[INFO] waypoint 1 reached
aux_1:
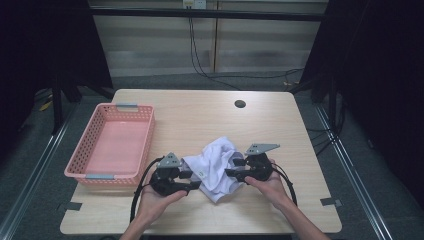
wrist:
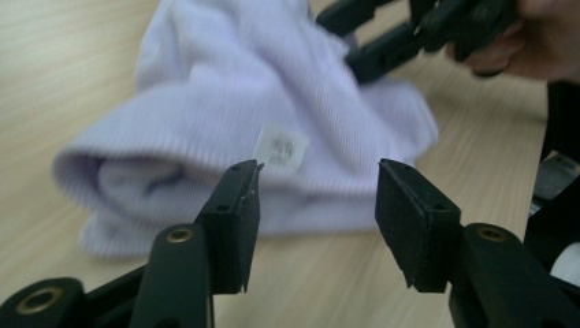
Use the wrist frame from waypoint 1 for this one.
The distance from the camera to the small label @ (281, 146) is 15 centimeters.
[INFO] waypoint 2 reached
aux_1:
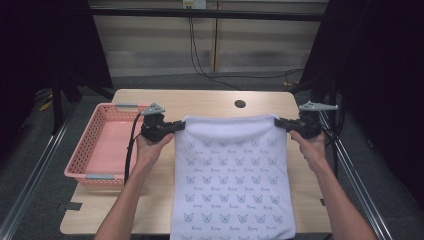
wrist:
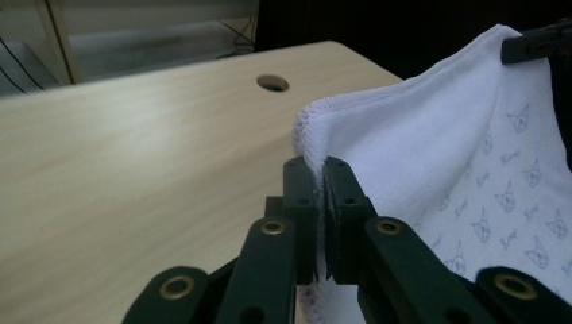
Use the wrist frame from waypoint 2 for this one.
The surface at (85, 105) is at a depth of 31 centimeters.
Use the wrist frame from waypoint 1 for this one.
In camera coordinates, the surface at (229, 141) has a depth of 14 centimeters.
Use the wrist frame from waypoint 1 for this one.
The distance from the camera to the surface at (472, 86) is 31 centimeters.
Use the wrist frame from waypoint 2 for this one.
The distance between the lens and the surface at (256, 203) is 27 centimeters.
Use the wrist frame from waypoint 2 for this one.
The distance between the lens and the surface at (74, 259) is 20 centimeters.
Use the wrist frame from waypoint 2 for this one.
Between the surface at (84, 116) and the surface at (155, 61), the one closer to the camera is the surface at (84, 116).
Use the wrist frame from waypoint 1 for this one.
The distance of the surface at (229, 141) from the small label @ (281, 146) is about 3 centimeters.
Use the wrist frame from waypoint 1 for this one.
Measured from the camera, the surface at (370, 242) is 18 centimeters away.
